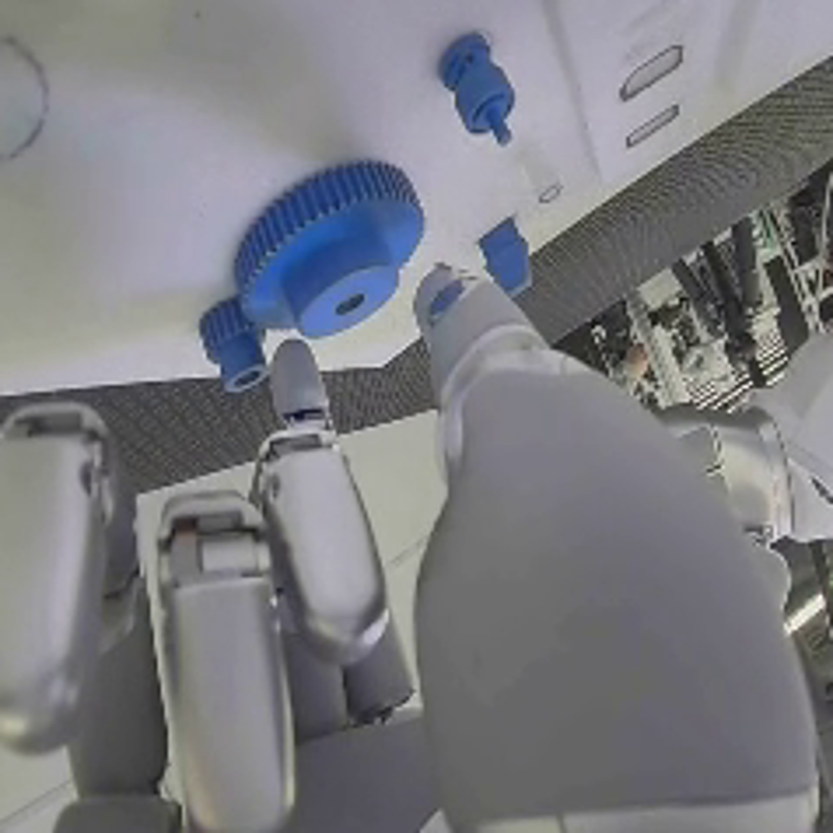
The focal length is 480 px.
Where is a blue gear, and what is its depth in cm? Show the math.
Position in the image: (330, 250)
Opposite edges: (242, 296), (420, 207)
Size in pixels = sqrt((420 - 242)**2 + (296 - 207)**2) = 199 px
Actual size ~ 5.6 cm
Distance = focal length * actual size / size in pixels = 480 * 5.6 / 199 = 13.5 cm
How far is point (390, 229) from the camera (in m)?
0.136
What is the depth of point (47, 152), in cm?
6.4
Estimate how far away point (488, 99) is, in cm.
9.9
